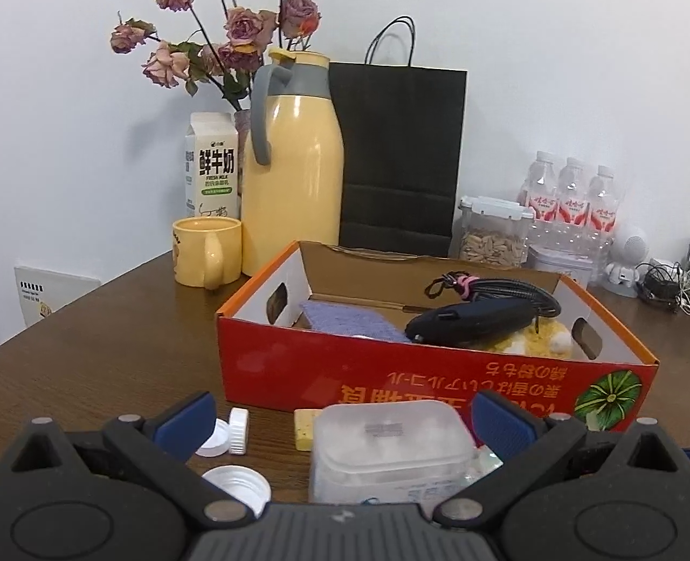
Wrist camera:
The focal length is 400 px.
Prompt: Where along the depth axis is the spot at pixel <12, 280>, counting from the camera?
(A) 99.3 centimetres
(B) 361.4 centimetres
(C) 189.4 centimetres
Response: (A) 99.3 centimetres

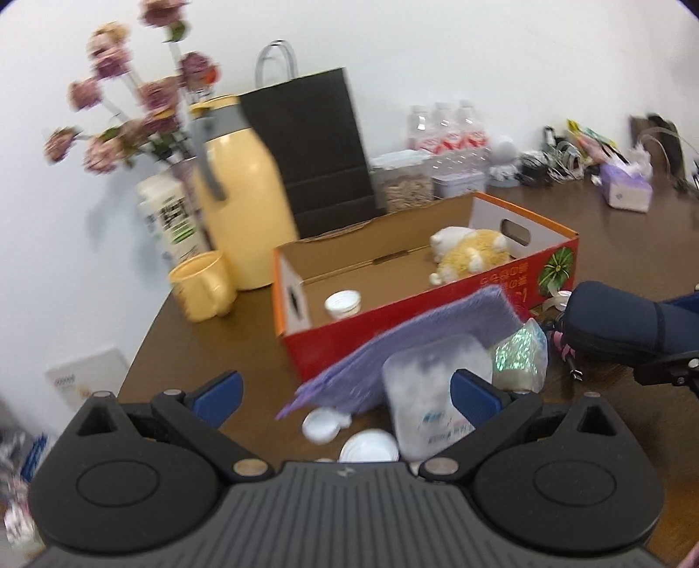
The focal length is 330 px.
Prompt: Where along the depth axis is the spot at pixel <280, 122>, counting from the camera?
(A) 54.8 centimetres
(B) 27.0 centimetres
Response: (A) 54.8 centimetres

